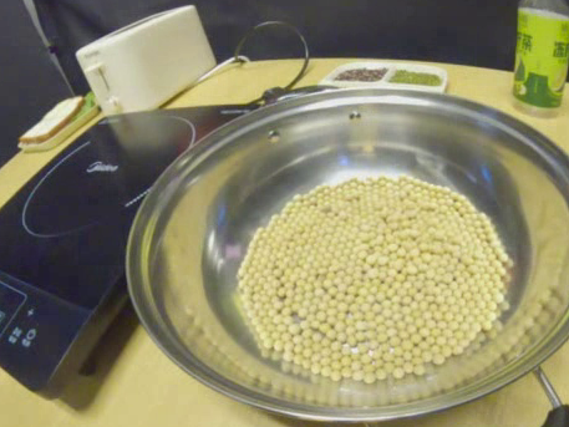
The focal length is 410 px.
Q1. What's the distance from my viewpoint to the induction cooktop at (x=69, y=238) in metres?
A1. 0.289

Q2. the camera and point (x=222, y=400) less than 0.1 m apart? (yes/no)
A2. No

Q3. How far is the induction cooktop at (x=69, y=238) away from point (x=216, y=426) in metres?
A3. 0.200

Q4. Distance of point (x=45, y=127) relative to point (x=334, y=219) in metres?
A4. 0.580

